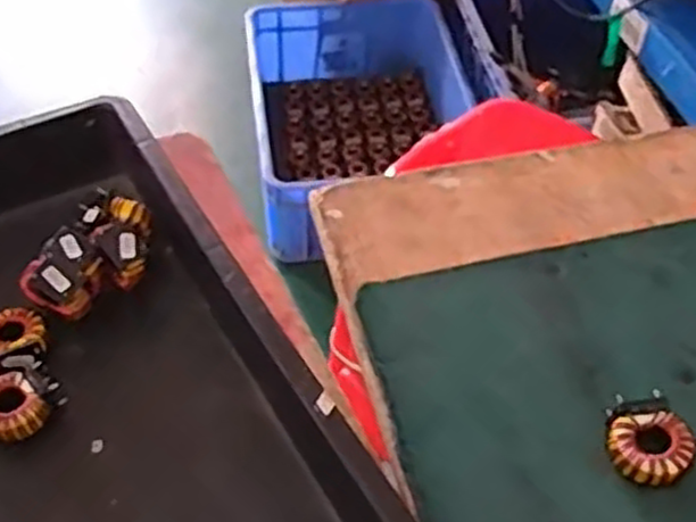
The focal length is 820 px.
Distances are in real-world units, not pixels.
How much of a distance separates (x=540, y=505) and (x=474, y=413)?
7.2cm

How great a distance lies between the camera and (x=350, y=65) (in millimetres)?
1879

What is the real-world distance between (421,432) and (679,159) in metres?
0.343

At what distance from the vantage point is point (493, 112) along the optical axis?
1.098 metres

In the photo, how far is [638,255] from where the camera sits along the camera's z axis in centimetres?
62.5

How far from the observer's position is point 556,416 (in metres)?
0.535

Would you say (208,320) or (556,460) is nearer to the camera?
(556,460)

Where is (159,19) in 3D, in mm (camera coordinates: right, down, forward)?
(-477, -604, 2131)

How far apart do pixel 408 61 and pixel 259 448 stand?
1.454 metres

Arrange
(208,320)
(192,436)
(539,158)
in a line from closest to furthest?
(192,436)
(208,320)
(539,158)

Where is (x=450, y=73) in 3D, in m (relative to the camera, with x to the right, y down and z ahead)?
(0.204, -0.371, 1.710)

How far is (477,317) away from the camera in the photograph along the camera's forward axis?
58.4 cm

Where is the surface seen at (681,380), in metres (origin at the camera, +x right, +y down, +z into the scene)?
(0.223, 0.081, 0.556)

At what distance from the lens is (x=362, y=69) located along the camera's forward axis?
1.885 metres

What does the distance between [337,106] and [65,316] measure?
1.289 meters

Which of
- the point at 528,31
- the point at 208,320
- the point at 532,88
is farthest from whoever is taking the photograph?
the point at 528,31

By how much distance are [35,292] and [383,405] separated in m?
0.266

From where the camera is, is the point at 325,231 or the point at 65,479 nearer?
the point at 65,479

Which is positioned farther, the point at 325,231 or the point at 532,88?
the point at 532,88

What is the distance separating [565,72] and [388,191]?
4.386 ft

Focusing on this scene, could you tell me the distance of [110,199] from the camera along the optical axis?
2.046 feet

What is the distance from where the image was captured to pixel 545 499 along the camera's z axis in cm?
49.5

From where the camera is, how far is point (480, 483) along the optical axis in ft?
1.637
